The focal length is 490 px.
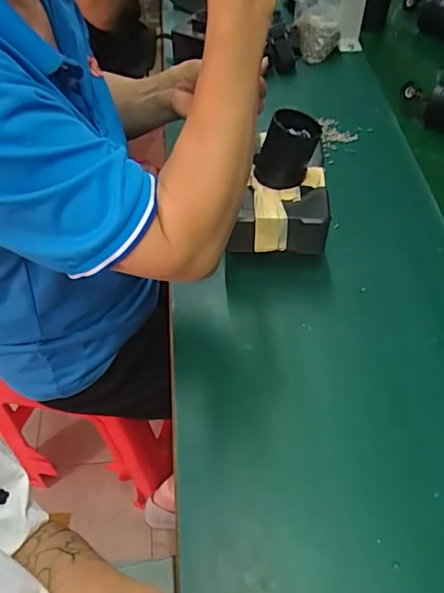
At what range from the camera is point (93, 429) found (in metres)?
1.236

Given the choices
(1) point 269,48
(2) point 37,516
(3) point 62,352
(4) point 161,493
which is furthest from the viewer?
(4) point 161,493

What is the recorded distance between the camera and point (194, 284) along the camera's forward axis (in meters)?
0.588

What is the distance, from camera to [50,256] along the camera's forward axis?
0.422m

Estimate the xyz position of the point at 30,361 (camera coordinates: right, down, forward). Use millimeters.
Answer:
(-255, 90, 638)

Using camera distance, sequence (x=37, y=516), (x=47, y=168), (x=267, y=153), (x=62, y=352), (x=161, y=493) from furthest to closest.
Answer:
(x=161, y=493)
(x=62, y=352)
(x=267, y=153)
(x=47, y=168)
(x=37, y=516)

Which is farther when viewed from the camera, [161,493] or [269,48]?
[161,493]

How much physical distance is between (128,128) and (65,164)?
317 millimetres

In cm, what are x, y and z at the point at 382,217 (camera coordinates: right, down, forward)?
(20.8, -9.7, 65.3)

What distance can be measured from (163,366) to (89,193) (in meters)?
0.329

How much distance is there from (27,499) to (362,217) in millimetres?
516

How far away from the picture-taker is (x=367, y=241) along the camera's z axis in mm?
623

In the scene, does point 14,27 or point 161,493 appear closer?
point 14,27

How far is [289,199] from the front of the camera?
1.838 feet

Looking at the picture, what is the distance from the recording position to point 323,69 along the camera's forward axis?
928 millimetres

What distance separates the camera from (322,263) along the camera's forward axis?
0.566 meters

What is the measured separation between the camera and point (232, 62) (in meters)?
0.402

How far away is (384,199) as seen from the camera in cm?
67.4

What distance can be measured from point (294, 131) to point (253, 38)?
15.8cm

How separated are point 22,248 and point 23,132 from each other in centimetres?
9.5

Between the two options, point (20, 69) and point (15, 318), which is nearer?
point (20, 69)

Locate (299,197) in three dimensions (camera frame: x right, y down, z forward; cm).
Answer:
(8.6, -10.5, 56.4)

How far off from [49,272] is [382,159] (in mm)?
488
